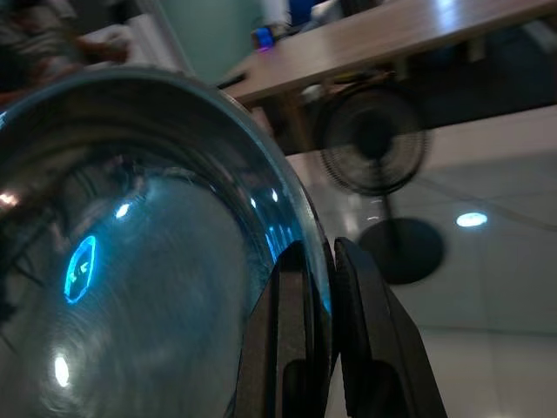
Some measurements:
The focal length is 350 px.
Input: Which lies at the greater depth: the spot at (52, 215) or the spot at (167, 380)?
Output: the spot at (52, 215)
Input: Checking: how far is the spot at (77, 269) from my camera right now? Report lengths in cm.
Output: 15.1 centimetres
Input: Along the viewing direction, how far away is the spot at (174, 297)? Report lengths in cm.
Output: 13.4 centimetres
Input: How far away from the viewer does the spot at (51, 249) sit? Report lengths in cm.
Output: 15.1 centimetres
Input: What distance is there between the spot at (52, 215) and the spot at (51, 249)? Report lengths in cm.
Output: 1.5 centimetres
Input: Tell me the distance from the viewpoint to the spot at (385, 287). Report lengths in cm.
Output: 8.2 centimetres
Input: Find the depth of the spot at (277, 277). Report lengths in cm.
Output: 8.1 centimetres
